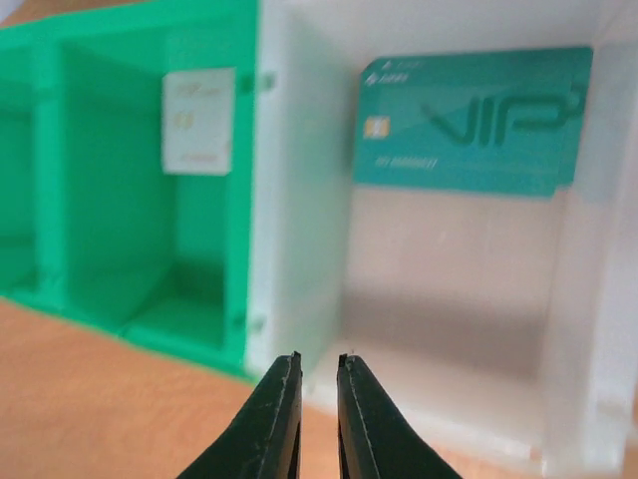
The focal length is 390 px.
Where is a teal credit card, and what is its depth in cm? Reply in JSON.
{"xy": [473, 122], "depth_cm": 16.2}
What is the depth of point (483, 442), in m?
0.15
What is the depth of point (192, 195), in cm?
24.7
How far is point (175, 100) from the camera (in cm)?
22.8
